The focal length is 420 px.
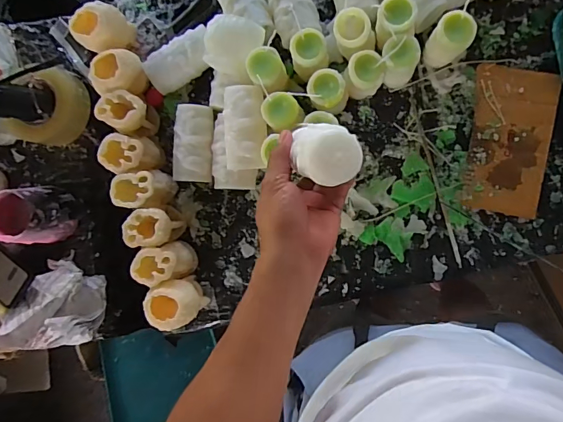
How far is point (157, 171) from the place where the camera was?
0.699 m

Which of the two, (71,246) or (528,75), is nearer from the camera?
(528,75)

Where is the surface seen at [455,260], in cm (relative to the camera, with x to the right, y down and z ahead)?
(26.9, 7.5, 62.8)

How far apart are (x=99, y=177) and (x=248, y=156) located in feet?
1.072

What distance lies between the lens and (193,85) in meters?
0.729

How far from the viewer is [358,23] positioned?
1.863ft

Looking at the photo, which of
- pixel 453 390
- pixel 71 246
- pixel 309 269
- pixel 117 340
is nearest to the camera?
pixel 453 390

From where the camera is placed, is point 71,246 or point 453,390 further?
point 71,246

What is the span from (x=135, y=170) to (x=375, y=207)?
38.9cm

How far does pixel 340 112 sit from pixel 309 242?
0.353m

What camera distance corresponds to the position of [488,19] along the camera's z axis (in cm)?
62.8

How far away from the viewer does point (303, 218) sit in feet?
1.300

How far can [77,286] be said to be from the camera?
75.4 cm

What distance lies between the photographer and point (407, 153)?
651 millimetres

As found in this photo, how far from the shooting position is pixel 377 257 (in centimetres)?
66.1

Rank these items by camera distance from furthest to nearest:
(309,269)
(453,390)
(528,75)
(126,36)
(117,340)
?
(117,340), (126,36), (528,75), (309,269), (453,390)

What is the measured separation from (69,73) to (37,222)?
0.270m

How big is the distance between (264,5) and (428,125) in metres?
0.325

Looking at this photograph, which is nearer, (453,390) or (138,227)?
(453,390)

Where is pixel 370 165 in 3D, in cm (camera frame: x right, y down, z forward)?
(14.5, -7.6, 66.6)

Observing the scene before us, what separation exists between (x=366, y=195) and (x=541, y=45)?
1.166ft

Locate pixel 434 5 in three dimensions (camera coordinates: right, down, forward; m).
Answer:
(0.226, -0.303, 0.587)

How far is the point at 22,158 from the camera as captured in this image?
81.1cm
